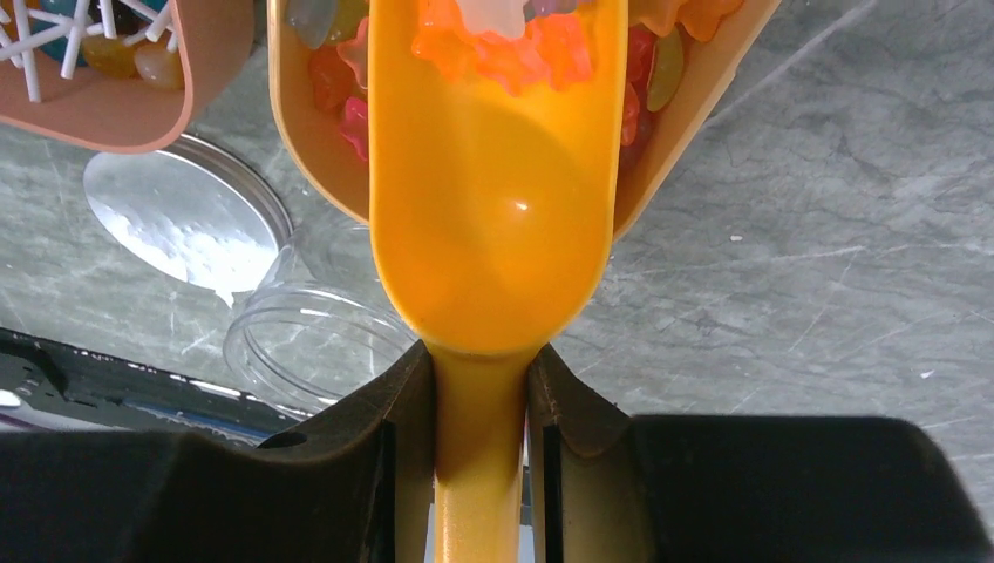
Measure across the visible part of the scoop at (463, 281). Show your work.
True size ≈ 5.1 cm
Edges: (382, 280), (595, 283)
Size in pixels = √((595 - 382)² + (283 - 280)²) = 213 px
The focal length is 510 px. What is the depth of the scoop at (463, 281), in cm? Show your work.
Distance from the camera = focal length · true size / size in pixels = 510 · 5.1 / 213 = 12.2 cm
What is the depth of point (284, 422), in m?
0.380
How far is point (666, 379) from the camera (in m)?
0.272
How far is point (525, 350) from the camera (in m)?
0.121
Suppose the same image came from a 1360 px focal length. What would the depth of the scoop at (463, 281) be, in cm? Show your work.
Distance from the camera = focal length · true size / size in pixels = 1360 · 5.1 / 213 = 32.6 cm
